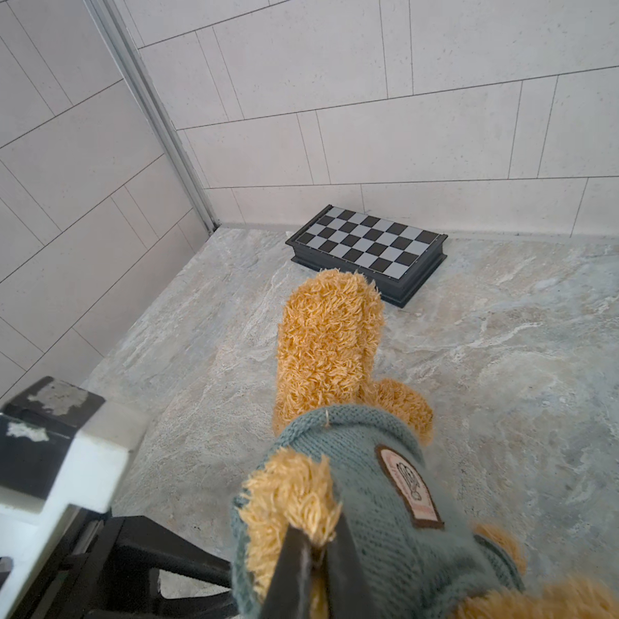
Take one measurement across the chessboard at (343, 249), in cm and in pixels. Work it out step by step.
Physical span ≈ 25.4 cm
Opposite edges: (291, 236), (431, 273)
Span in the image = √((431 − 291)² + (273 − 236)²) = 145 px
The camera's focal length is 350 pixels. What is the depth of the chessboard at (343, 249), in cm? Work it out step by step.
Distance from the camera = focal length × physical span / span in the image = 350 × 25.4 / 145 = 61.3 cm
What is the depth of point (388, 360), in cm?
46.2
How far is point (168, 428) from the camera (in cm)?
49.0
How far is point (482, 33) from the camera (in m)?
0.423
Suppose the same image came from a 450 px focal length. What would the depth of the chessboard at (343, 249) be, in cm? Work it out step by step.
Distance from the camera = focal length × physical span / span in the image = 450 × 25.4 / 145 = 78.8 cm
